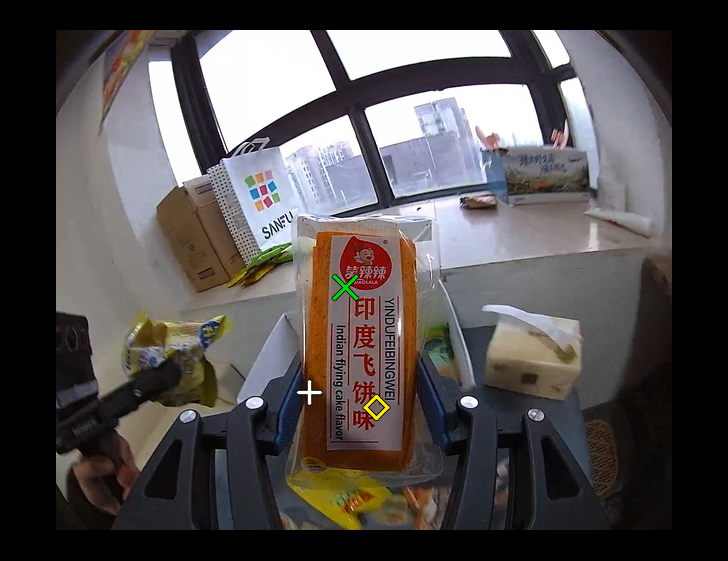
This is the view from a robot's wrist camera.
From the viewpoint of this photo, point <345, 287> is 0.114 meters away.
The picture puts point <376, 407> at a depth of 0.099 meters.
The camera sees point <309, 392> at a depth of 0.101 meters.
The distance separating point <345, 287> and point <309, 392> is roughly 0.053 meters.
